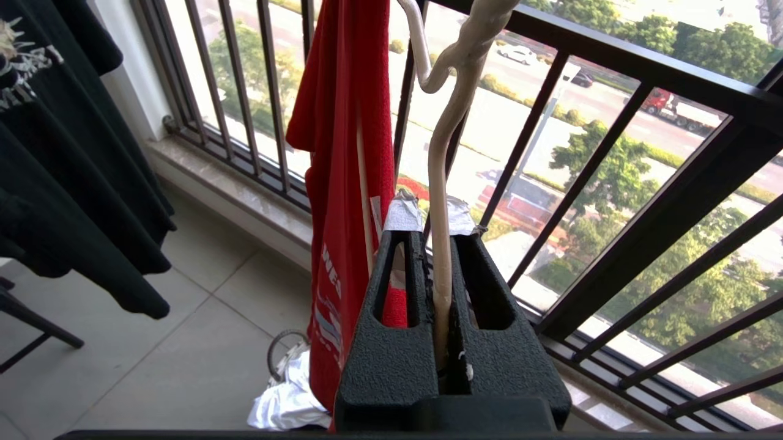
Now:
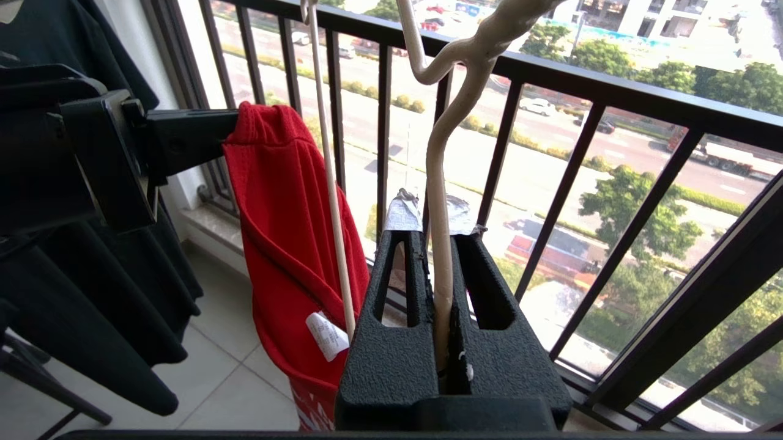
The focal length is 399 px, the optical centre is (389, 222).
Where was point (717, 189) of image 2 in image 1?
[681, 149]
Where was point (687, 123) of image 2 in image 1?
[661, 82]
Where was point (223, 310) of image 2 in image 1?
[193, 245]
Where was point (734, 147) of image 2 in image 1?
[703, 109]
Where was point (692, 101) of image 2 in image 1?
[668, 59]
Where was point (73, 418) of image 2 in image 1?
[43, 342]
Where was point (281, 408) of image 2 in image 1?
[252, 336]
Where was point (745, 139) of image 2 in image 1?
[711, 101]
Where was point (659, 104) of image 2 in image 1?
[636, 60]
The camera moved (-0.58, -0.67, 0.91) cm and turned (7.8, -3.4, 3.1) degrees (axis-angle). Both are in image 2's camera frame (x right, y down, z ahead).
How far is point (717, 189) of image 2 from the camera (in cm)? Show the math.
Same point in image 1: (681, 149)
Lens distortion: too large to triangulate
Depth ≈ 52.8 cm
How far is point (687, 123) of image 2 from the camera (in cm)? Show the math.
Same point in image 1: (661, 82)
Lens distortion: small
Without the rotation = (661, 82) rotated by (-7.8, 3.4, -3.1) degrees = (678, 121)
Disparity in x = 678 - 687 = -9 px, too small to triangulate
Depth ≈ 46.8 cm
